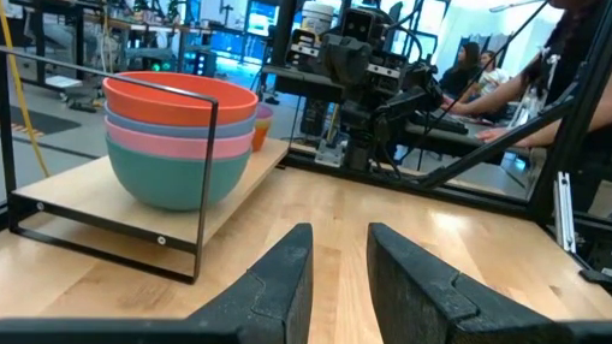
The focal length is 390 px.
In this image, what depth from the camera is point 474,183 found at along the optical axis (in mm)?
843

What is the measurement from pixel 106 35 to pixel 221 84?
379.3cm

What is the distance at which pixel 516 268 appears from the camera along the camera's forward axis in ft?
1.719

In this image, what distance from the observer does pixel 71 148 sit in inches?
105.10

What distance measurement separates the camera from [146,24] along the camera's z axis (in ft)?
12.305

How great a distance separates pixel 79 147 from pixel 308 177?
2.564 meters

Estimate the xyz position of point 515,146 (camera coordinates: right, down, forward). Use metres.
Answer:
(0.423, -0.052, 0.781)

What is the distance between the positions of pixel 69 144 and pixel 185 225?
110.87 inches

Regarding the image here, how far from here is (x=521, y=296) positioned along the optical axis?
46.0cm

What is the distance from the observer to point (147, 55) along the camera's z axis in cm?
395.6

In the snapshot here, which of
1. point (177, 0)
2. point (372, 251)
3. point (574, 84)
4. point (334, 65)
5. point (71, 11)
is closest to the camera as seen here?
point (372, 251)

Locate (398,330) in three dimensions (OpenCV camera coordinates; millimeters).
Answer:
(19, 33, 80)

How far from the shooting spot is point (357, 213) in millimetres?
609

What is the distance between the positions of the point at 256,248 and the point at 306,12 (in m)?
0.831

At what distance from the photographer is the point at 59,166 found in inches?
93.72

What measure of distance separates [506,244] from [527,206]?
6.73 inches

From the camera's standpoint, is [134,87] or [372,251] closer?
[372,251]

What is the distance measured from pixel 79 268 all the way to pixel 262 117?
402 mm

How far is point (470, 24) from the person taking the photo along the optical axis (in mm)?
4092

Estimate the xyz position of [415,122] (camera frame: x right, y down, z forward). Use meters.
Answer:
(0.288, -0.131, 1.023)

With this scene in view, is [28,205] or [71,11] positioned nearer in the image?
[28,205]

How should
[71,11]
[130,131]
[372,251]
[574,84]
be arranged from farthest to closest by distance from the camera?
1. [71,11]
2. [574,84]
3. [130,131]
4. [372,251]

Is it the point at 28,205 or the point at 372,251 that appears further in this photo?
the point at 28,205
